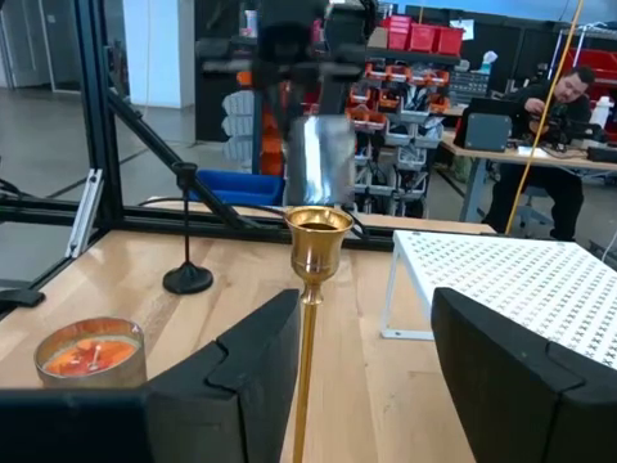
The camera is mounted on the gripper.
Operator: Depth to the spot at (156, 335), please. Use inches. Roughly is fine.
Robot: 19
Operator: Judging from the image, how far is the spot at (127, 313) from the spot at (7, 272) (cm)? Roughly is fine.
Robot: 207
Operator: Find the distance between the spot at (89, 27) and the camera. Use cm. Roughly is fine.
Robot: 61
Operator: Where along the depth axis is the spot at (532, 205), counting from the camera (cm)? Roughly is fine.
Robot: 313
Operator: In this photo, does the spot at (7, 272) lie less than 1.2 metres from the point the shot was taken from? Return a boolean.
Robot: false
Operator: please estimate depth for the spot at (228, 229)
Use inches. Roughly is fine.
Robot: 29
